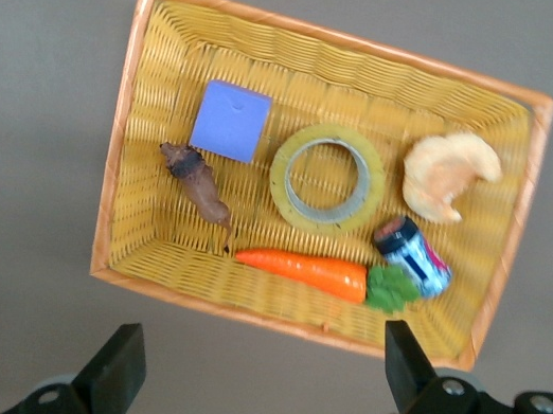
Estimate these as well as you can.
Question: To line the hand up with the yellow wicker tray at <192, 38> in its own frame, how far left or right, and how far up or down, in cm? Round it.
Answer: left 9 cm and up 17 cm

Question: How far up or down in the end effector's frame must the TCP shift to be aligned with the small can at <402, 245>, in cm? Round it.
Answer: down 4 cm

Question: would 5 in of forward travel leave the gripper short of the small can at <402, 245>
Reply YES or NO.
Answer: YES

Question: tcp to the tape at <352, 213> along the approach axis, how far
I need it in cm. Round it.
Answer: around 24 cm

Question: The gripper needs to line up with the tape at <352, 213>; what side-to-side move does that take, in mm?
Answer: right 72 mm

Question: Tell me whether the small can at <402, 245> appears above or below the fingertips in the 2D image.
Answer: above

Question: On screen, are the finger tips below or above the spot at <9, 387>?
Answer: above

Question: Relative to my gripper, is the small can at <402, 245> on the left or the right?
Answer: right

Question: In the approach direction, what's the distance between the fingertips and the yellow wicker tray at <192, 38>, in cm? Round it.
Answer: around 27 cm

